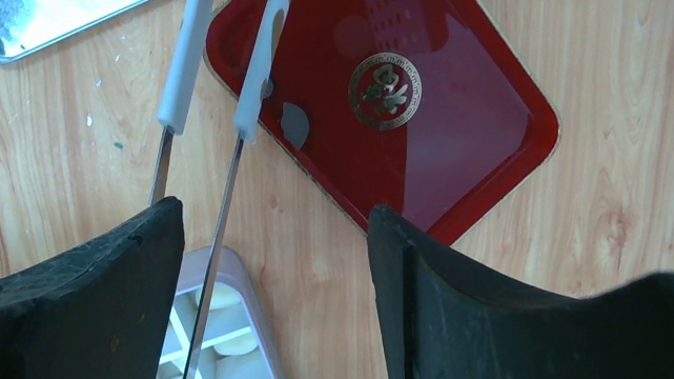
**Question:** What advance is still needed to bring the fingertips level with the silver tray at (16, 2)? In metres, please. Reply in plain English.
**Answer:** The silver tray at (16, 2) is 0.175 m ahead.

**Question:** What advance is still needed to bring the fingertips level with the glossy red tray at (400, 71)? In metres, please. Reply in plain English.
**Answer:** The glossy red tray at (400, 71) is 0.176 m ahead.

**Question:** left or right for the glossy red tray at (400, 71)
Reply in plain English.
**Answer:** Right, that's it.

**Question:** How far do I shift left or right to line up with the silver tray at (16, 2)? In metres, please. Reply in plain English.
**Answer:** 0.170 m to the left, more or less.

